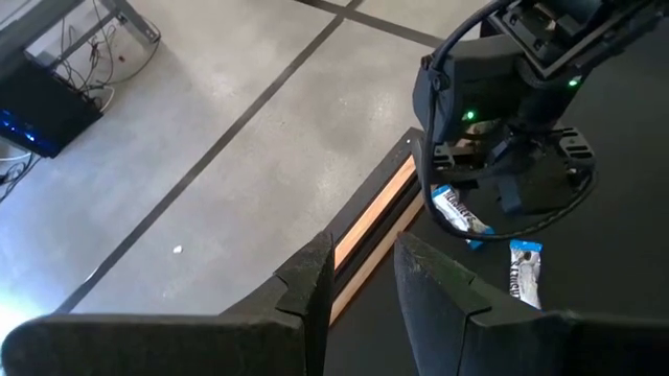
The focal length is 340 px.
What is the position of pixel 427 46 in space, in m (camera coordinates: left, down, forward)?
(-0.469, -0.751, 1.748)

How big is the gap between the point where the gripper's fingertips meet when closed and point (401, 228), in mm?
357

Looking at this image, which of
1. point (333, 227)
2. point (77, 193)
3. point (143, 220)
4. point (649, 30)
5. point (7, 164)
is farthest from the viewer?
point (7, 164)

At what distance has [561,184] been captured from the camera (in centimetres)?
28.8

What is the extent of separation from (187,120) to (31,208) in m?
1.147

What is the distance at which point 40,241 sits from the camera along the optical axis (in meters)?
1.946

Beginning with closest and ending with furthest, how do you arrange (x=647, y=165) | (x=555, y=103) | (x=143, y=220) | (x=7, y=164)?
(x=555, y=103) < (x=647, y=165) < (x=143, y=220) < (x=7, y=164)

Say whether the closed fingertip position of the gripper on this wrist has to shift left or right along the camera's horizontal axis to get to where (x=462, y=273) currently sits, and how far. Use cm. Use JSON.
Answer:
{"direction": "right", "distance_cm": 1.8}

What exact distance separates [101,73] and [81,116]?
1.505 feet

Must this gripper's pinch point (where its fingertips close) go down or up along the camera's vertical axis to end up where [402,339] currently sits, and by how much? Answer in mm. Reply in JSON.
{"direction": "down", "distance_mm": 156}

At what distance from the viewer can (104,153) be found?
2139 mm

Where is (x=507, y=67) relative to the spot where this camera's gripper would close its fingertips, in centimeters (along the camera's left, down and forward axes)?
(-10.9, -10.5, 12.5)

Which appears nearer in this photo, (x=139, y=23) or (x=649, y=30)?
(x=649, y=30)

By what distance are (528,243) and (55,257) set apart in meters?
2.326

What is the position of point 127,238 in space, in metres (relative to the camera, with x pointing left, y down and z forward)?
(1.105, 0.251, 1.768)

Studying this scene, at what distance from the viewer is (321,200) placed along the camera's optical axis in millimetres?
1525

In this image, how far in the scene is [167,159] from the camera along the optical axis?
194.4 centimetres

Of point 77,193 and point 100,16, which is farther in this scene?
point 100,16

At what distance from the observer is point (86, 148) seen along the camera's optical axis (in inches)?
87.21

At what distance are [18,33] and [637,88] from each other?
282.1cm

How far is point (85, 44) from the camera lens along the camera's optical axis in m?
2.542

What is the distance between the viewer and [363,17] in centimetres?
199.5

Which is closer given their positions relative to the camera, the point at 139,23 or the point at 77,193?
the point at 77,193

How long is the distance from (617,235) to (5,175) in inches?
128.00

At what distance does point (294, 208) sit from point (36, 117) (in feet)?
6.074

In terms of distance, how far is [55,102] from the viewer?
212.4 cm

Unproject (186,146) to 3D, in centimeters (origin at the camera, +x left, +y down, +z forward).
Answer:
(86.7, -25.5, 194.5)
